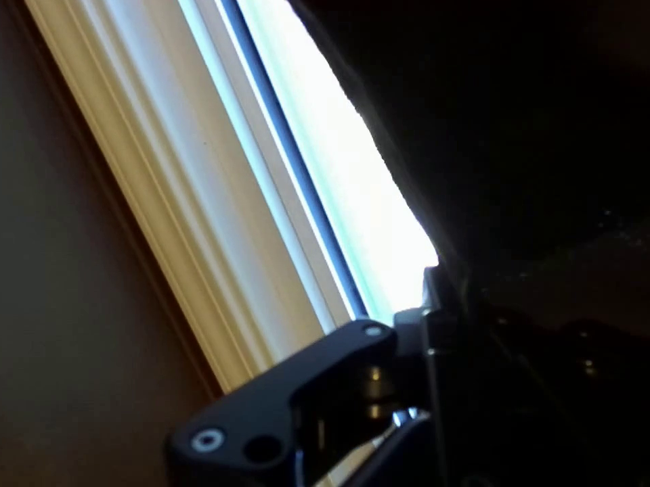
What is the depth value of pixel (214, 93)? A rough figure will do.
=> 36 cm
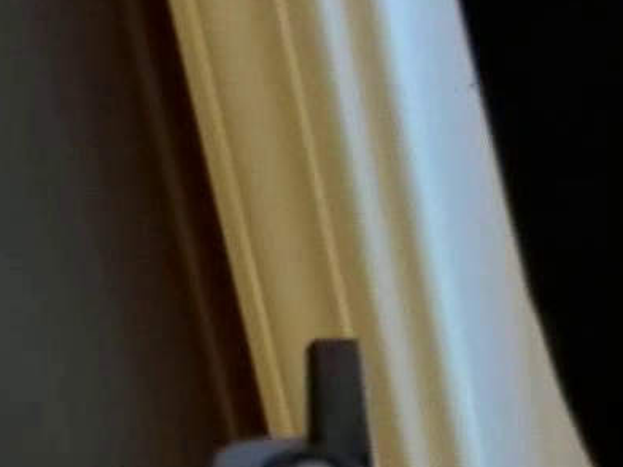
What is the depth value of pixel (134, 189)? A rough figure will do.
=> 35 cm
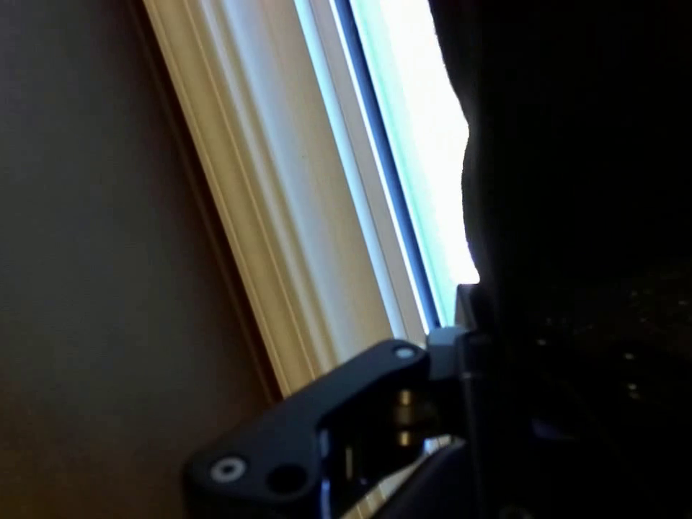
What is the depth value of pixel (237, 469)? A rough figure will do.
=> 9 cm
